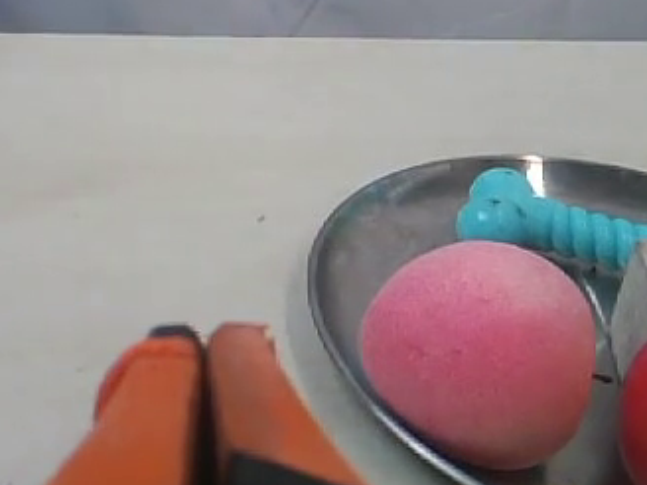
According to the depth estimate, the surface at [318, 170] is 21.4 inches from the camera.
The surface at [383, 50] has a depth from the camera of 27.6 inches.
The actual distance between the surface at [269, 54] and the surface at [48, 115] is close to 6.9 inches.
